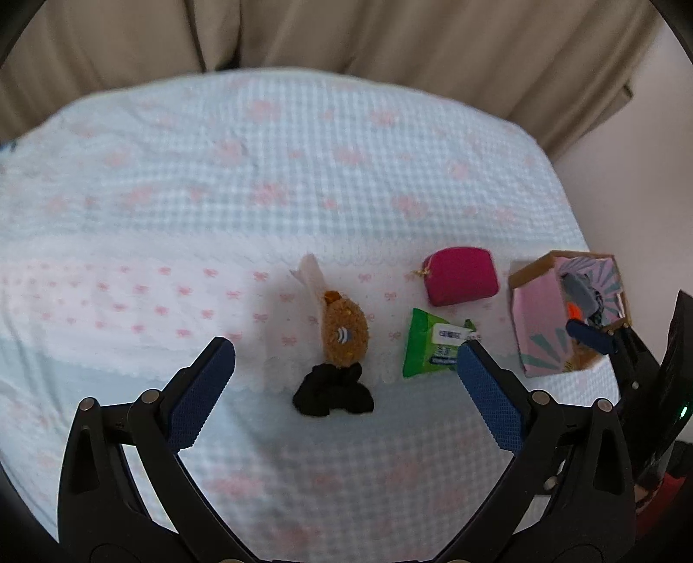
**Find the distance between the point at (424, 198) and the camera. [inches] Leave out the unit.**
15.3

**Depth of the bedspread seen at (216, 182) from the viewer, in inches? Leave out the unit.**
12.6

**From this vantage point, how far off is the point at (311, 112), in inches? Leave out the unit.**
15.2

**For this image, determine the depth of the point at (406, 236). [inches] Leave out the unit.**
14.1

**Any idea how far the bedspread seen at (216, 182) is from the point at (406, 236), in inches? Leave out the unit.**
10.8

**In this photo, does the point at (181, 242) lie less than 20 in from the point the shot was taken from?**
Yes.

